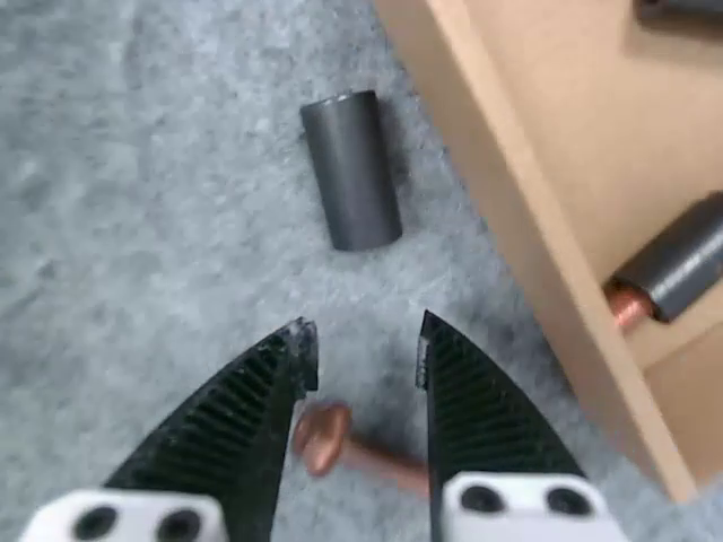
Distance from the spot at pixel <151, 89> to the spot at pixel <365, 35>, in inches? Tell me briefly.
Around 2.0 inches, point to point.

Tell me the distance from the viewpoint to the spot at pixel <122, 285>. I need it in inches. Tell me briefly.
About 5.1 inches from the camera.

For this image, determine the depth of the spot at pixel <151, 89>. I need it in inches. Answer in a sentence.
The camera is 4.7 inches from the spot at pixel <151, 89>.

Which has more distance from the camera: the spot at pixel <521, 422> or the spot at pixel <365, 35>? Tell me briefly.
The spot at pixel <365, 35>, I'd say.

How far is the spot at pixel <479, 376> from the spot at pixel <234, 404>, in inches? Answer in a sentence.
I'd say 2.0 inches.

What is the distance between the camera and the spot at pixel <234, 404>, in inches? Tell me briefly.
Roughly 4.0 inches.

